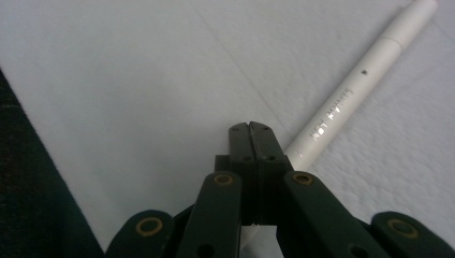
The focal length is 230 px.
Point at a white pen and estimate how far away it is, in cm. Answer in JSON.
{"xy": [354, 91], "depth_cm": 11.4}
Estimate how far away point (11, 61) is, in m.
0.132
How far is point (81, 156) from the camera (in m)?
0.122
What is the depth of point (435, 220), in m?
0.105
